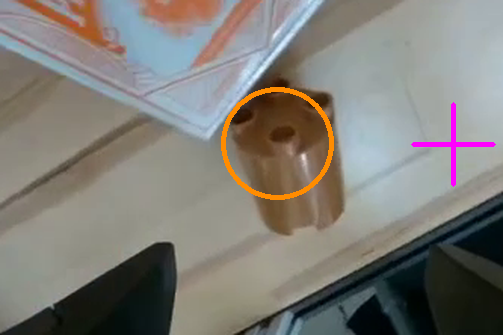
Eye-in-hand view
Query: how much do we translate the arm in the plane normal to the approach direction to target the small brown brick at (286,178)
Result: That's 3 millimeters left and 6 millimeters up.
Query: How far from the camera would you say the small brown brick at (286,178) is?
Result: About 147 millimeters from the camera.
